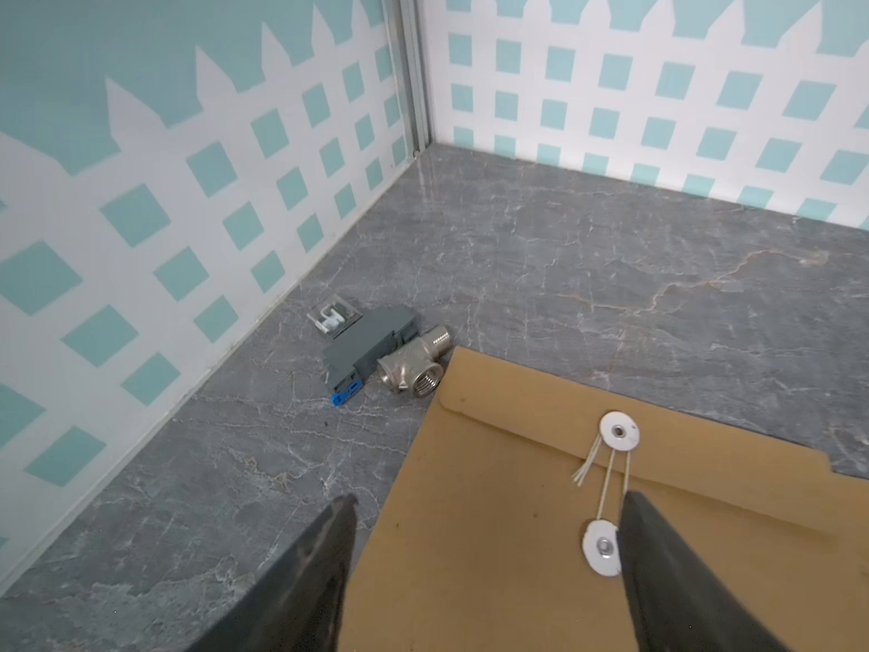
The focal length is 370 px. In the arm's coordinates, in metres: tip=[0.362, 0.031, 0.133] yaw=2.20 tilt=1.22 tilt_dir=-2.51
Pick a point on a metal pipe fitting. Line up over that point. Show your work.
Metal pipe fitting: pixel (412, 373)
Spot straight below the gripper: (487, 597)
Offset right in the image ≈ -0.048 m
Offset up in the image ≈ 0.108 m
Image right, in the arm's axes = (cos(yaw), sin(yaw)) = (cos(2.20), sin(2.20)) = (-0.589, 0.808)
Image up, in the arm's axes = (-sin(yaw), cos(yaw)) = (-0.808, -0.589)
Move = offset right × image right + offset up × image up = -0.048 × (-0.589, 0.808) + 0.108 × (-0.808, -0.589) = (-0.059, -0.102) m
Target = tip + move = (0.362, 0.031) + (-0.059, -0.102) = (0.303, -0.071) m
Distance to move = √((-0.059)² + (-0.102)²) = 0.118 m
Lined up already (within 0.02 m)? 0.118 ≥ 0.02, so no
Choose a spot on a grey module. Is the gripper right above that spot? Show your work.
Grey module: pixel (366, 347)
Spot straight below the gripper: (487, 597)
Offset right in the image ≈ -0.082 m
Offset up in the image ≈ 0.128 m
Image right, in the arm's axes = (cos(yaw), sin(yaw)) = (cos(2.20), sin(2.20)) = (-0.589, 0.808)
Image up, in the arm's axes = (-sin(yaw), cos(yaw)) = (-0.808, -0.589)
Move = offset right × image right + offset up × image up = -0.082 × (-0.589, 0.808) + 0.128 × (-0.808, -0.589) = (-0.055, -0.142) m
Target = tip + move = (0.362, 0.031) + (-0.055, -0.142) = (0.307, -0.111) m
Distance to move = √((-0.055)² + (-0.142)²) = 0.152 m
Lined up (within 0.02 m)? 0.152 ≥ 0.02, so no
